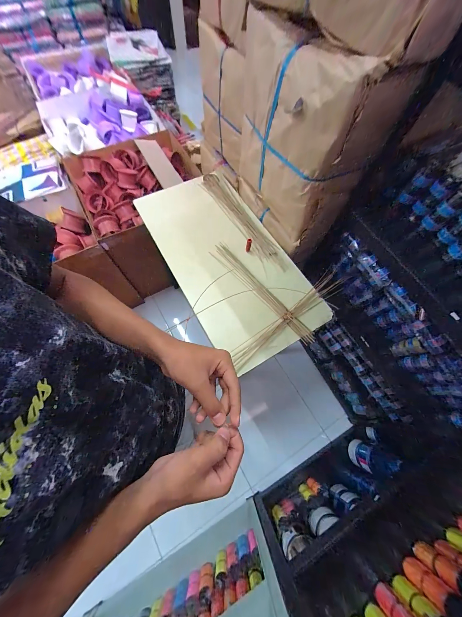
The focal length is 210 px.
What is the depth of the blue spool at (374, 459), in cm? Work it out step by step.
Edge pixels: (348, 444), (398, 472)
Real span ≈ 27.8 cm
Apparent span = √((398 − 348)² + (472 − 444)²) = 57 px
Distance from the camera = focal length × real span ÷ apparent span = 210 × 27.8 ÷ 57 = 102.4 cm
